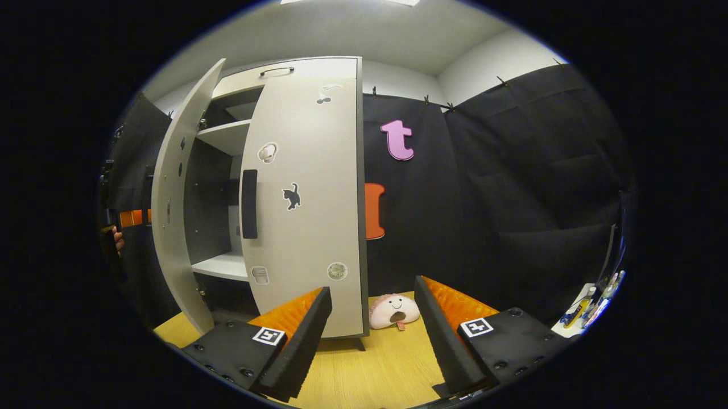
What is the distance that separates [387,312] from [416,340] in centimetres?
20.9

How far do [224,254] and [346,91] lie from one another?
2.698 feet

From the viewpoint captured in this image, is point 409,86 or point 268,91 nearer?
point 268,91

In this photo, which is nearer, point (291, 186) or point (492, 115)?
point (291, 186)

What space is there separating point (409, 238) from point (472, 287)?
23.09 inches

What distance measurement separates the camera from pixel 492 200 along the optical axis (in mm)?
851

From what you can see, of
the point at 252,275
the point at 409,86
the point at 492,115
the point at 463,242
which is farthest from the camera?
the point at 409,86

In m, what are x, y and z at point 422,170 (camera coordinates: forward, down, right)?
(1.021, -0.257, 0.340)

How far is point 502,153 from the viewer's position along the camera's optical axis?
0.749 metres

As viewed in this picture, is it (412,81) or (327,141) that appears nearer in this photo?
(327,141)

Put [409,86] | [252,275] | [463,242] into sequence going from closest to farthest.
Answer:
[252,275], [463,242], [409,86]

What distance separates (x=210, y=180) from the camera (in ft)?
1.611

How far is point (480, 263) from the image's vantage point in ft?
2.977

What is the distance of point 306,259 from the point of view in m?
0.369

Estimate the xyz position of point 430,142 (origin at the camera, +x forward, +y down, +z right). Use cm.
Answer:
(103.5, -47.5, 41.4)

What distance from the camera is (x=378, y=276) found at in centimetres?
101.0

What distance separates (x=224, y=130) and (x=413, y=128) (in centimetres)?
102.5

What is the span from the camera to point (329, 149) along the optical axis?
38.6cm

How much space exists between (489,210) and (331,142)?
37.35 inches

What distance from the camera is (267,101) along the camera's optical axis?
0.349 meters

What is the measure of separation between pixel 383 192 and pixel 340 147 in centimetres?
61.8

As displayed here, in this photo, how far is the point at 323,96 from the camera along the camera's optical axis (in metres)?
0.386

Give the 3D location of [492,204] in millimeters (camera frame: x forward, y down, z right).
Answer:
(857, -26, 726)
